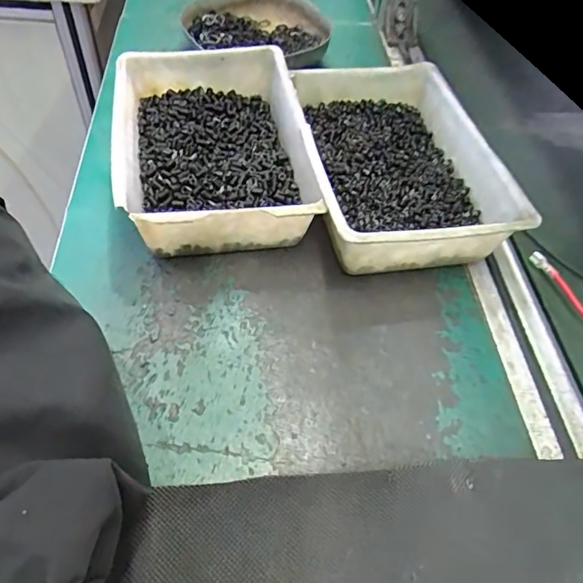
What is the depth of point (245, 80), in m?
0.35
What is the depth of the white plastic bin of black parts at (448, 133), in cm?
37.1
